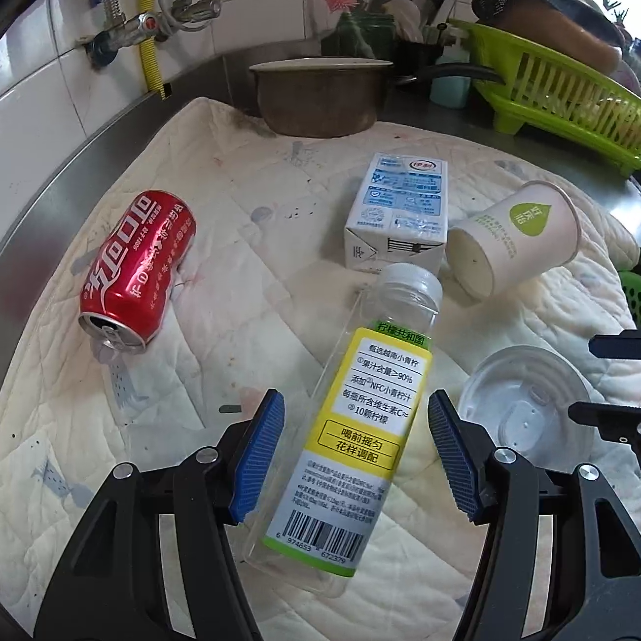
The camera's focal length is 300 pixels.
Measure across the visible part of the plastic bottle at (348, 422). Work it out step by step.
Actual span ≈ 3.9 cm
Edge pixels: (309, 408), (404, 443)
Span in pixels = sqrt((404 - 309)^2 + (443 - 408)^2) = 101 px
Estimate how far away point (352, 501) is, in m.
0.095
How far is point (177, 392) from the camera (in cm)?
16.7
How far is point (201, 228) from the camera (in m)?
0.244
